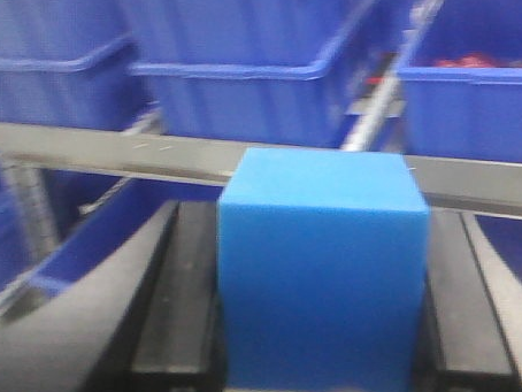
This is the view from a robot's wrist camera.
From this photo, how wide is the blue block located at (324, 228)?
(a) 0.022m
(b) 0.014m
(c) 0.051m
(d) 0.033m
d
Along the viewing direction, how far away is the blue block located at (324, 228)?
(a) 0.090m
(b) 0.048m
a
